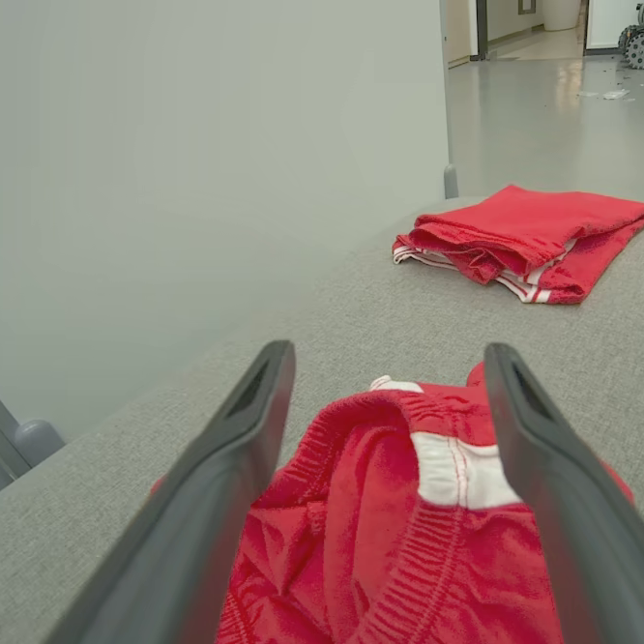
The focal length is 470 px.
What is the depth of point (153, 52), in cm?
54.5
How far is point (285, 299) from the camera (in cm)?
44.8
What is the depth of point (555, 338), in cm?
32.7
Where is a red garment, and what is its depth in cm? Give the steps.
Position in the image: (535, 240)
Edge pixels: (408, 234), (618, 253)
Size in pixels = sqrt((618 - 408)^2 + (253 - 234)^2) = 211 px
True size ≈ 18.4 cm
Distance = focal length * true size / size in pixels = 470 * 18.4 / 211 = 41.0 cm
